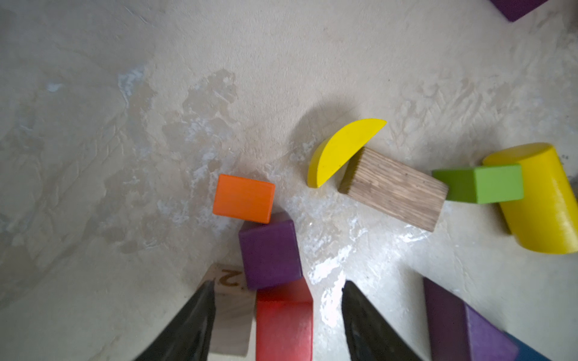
Is the pale block at pixel 229,300 within a radius of 5.8 cm around the gripper fingertips?
Yes.
Is the fingertip distance to the brown wooden block at pixel 394,189 shorter than 11 cm?
Yes.
how much the gripper must go left-right, up-down and front-back for touching the orange block at pixel 243,199 (centimetres)? Use a full sentence.
The move that takes the tool tip to the orange block at pixel 243,199, in its own frame, is 1.7 cm to the left, 3.4 cm up and 2.1 cm forward.
How far apart sideways are the gripper tips and the green block at pixel 481,184, and in what direction (centimetres)? Use a full sentence.
The TCP must translate sideways to align with the green block at pixel 481,184, by 11.0 cm to the right.
Would the green block at pixel 481,184 remain out ahead of the end effector after it moves 6.4 cm forward?
No.
